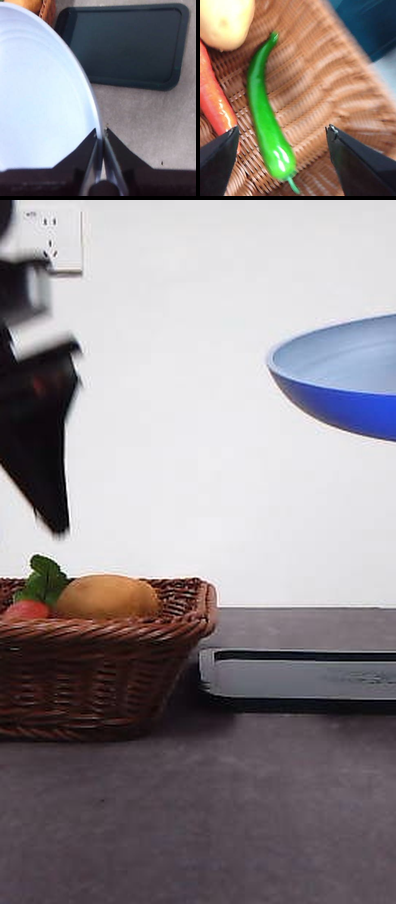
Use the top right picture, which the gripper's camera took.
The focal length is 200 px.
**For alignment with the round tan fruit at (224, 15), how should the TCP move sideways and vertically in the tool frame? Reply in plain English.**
The alignment correction needed for the round tan fruit at (224, 15) in the tool frame is 57 mm to the left and 74 mm up.

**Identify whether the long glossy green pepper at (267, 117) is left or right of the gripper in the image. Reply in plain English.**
To center on the long glossy green pepper at (267, 117), the arm must translate left.

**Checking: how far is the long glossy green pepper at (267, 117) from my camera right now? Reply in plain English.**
The camera sees the long glossy green pepper at (267, 117) at a depth of 203 mm.

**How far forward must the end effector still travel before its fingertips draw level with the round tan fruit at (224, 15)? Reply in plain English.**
In the gripper's forward direction, the gap from the tips to the round tan fruit at (224, 15) measures 89 mm.

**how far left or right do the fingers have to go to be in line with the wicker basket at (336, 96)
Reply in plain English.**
The side offset from the fingertips to the wicker basket at (336, 96) works out to 66 mm to the right.

